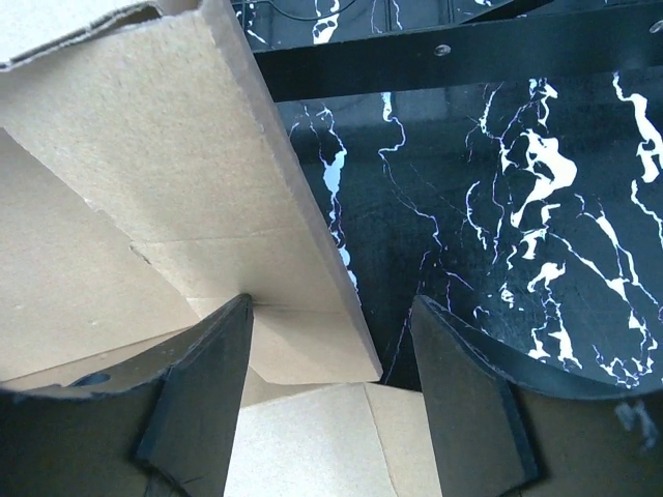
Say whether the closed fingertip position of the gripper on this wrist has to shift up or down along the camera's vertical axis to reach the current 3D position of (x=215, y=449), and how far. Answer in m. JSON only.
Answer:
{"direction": "down", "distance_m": 0.030}

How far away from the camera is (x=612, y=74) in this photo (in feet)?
0.76

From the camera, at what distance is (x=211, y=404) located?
99 mm

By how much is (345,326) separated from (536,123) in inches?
6.78

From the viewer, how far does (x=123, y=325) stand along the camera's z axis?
228 millimetres

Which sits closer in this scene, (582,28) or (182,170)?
(182,170)

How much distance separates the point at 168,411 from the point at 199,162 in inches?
2.39

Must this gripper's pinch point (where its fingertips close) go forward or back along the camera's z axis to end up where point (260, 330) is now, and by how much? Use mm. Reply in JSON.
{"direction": "forward", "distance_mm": 21}

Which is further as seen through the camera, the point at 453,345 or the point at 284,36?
the point at 284,36

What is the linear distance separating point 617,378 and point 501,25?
183 millimetres

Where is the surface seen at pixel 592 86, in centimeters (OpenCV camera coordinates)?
(14.9, -9.7, 23.4)

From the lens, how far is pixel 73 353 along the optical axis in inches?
9.47

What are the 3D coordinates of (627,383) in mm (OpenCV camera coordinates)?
(150, 67, 206)

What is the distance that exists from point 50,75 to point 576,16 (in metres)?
0.20

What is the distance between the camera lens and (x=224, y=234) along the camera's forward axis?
0.12 meters

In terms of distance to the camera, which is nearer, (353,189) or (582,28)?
(582,28)

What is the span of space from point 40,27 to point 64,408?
0.08m

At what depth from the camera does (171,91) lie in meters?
0.09

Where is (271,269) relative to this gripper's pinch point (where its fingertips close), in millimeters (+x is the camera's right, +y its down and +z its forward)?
(-19, -14, -14)

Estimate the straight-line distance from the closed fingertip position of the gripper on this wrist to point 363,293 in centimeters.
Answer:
9.1

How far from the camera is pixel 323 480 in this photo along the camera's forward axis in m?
0.23

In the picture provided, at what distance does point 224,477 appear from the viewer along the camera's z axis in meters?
0.11

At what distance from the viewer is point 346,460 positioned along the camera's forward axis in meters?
0.23

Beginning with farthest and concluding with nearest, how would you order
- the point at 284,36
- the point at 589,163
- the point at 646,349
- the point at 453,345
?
1. the point at 284,36
2. the point at 589,163
3. the point at 646,349
4. the point at 453,345

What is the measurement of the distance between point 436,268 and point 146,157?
0.17 m

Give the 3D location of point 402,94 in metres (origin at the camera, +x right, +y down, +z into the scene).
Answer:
(0.042, -0.100, 0.255)

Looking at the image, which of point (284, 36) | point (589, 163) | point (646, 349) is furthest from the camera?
point (284, 36)
